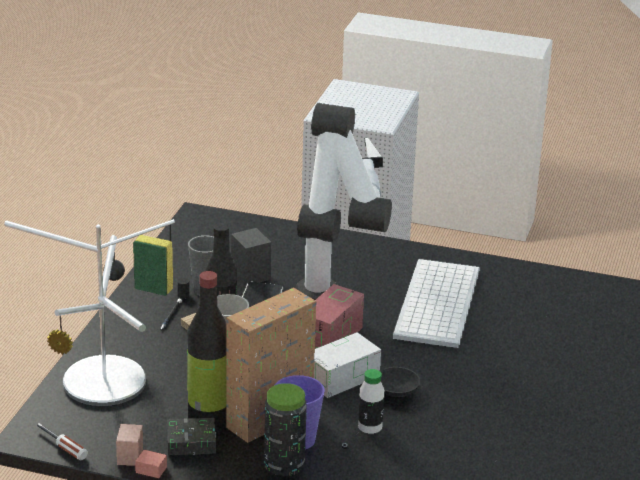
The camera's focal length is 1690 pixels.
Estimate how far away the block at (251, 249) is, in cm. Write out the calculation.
Physical size ≈ 10.9 cm
Edge pixels: (246, 230), (259, 281)
Size in the image = √((259 − 246)² + (281 − 230)²) = 53 px
Distance = focal length × physical size / size in the image = 1690 × 10.9 / 53 = 347.6 cm
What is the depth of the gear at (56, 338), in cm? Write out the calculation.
Physical size ≈ 4.6 cm
Edge pixels: (50, 332), (68, 350)
Size in the image = √((68 − 50)² + (350 − 332)²) = 25 px
Distance = focal length × physical size / size in the image = 1690 × 4.6 / 25 = 311.0 cm
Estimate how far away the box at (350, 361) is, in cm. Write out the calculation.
Physical size ≈ 13.6 cm
Edge pixels: (314, 376), (380, 349)
Size in the image = √((380 − 314)² + (376 − 349)²) = 71 px
Distance = focal length × physical size / size in the image = 1690 × 13.6 / 71 = 323.7 cm
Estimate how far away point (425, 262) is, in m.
3.547
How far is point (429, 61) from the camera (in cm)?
510.6
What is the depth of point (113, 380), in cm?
314.3
